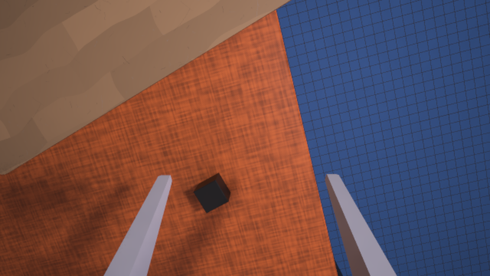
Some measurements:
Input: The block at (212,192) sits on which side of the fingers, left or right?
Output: For the block at (212,192), it's left.
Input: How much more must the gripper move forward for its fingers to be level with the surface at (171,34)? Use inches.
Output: 5.3 inches along the approach axis.
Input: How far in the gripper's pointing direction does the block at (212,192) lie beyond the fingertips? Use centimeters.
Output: 4.9 centimeters forward.
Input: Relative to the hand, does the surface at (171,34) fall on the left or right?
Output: Left, as far as I can tell.
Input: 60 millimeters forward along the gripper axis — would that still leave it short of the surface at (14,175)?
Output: Yep
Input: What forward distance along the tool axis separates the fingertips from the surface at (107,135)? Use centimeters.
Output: About 9.5 centimeters along the axis.
